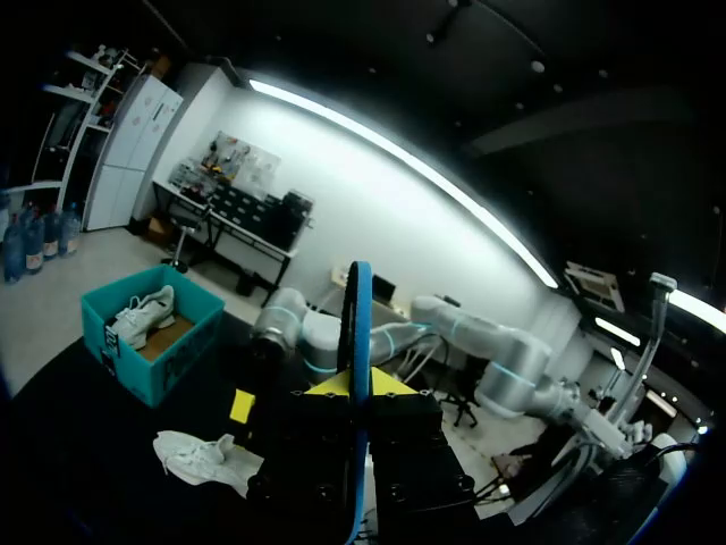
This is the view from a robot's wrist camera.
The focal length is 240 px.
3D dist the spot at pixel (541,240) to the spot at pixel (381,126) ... 317 cm
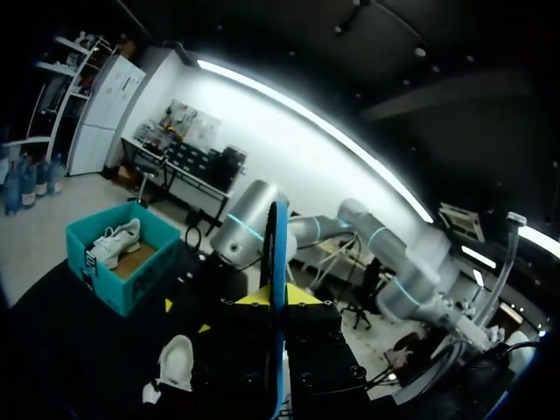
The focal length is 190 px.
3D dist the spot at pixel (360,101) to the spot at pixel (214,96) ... 256 cm
